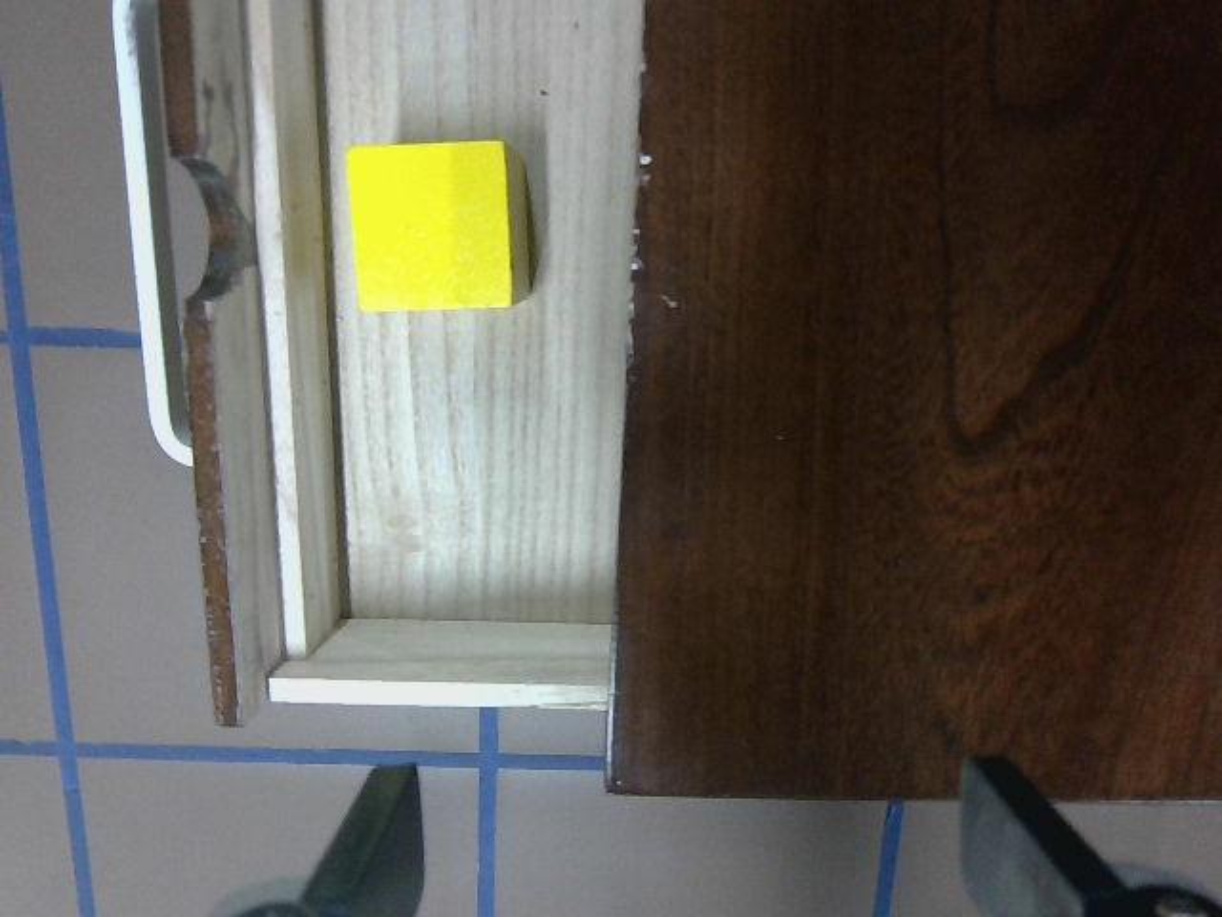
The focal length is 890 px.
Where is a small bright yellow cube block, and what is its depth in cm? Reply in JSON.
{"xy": [436, 224], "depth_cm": 27.3}
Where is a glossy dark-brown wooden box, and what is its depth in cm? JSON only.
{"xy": [917, 383], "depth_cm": 24.9}
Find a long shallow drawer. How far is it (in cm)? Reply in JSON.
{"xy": [480, 497], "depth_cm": 34.5}
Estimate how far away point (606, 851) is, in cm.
52.9
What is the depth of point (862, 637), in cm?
26.7
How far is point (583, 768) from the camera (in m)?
0.515
